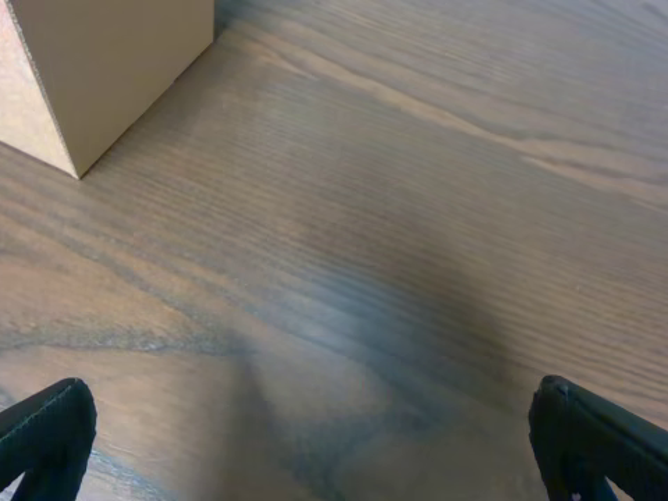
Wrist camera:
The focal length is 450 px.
Query: How far forward, along the gripper's axis, is the cardboard box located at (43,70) from the tips of the jaws?
Result: 0.113 metres
Query: How far is the cardboard box displaced sideways from the gripper fingers?
Result: Left by 0.102 metres
Query: Report the cardboard box's offset above or below the gripper's aim line in the end effector's frame.
Result: Up by 0.062 metres
